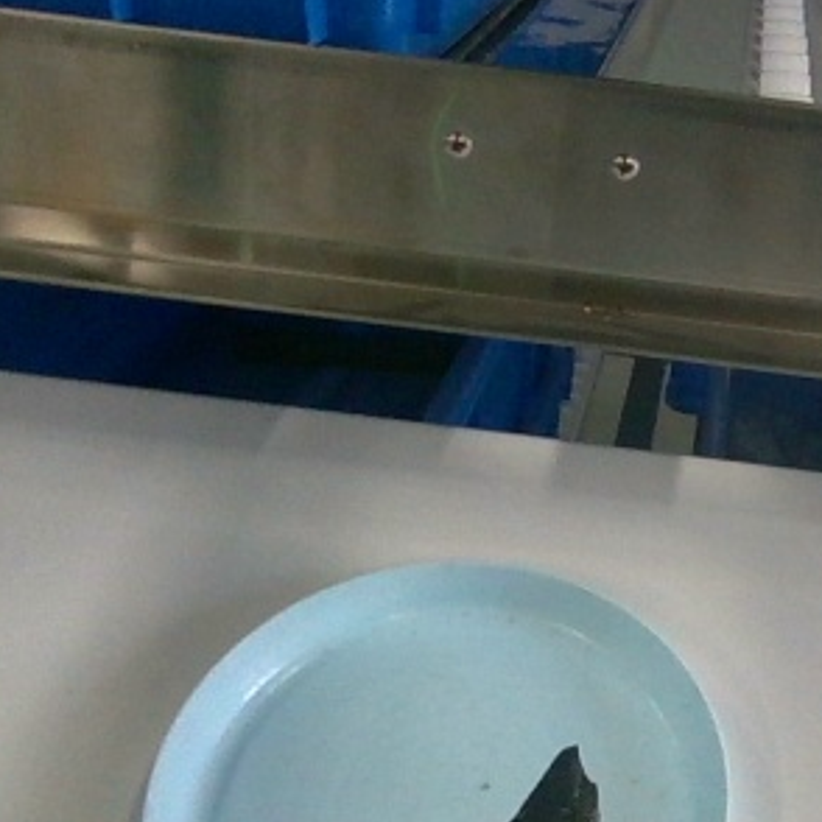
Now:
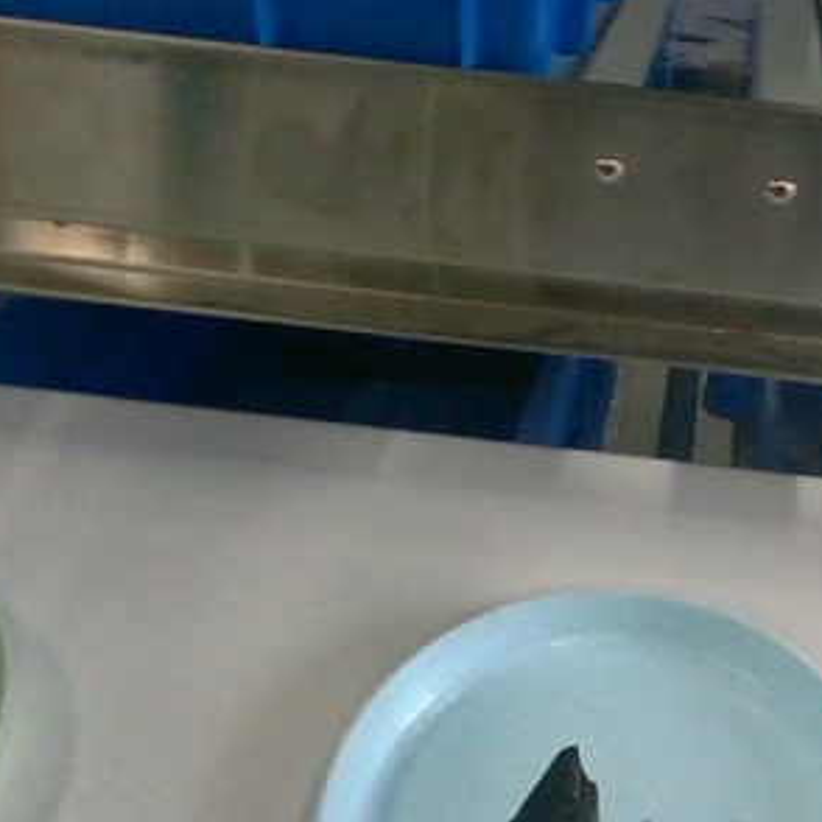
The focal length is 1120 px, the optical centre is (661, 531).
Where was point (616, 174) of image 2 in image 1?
[466, 150]
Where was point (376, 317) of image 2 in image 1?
[245, 291]
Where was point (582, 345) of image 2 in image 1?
[451, 321]
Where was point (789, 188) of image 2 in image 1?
[635, 165]
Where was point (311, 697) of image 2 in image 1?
[171, 661]
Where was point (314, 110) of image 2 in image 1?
[168, 85]
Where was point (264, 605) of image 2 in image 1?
[136, 572]
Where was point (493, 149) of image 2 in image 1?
[343, 125]
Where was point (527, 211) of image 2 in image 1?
[381, 186]
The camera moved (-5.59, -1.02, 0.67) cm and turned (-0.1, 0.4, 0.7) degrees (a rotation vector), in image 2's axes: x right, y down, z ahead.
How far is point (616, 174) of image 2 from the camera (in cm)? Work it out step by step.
In image 1: (466, 150)
Lens distortion: small
Corrected for the turn = (466, 150) rotated by (0.1, -0.4, -0.7) degrees = (453, 150)
Disparity in x = 453 - 616 = -163 px
Pixels from centre = 453 - 661 = -208 px
Depth = (focal length × move right - pixels from centre × move ahead) / disparity = (1120 × (-5.59) - (-208) × 0.67) / (-163) = (-6260.8 - (-139.36)) / (-163) = -6121.44 / (-163) = 37.6 cm
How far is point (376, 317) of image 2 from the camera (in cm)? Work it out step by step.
In image 1: (245, 291)
Lens distortion: small
Corrected for the turn = (245, 291) rotated by (0.1, -0.4, -0.7) degrees = (233, 293)
Disparity in x = 233 - 376 = -143 px
Pixels from centre = 233 - 661 = -428 px
Depth = (focal length × move right - pixels from centre × move ahead) / disparity = (1120 × (-5.59) - (-428) × 0.67) / (-143) = (-6260.8 - (-286.76)) / (-143) = -5974.04 / (-143) = 41.8 cm
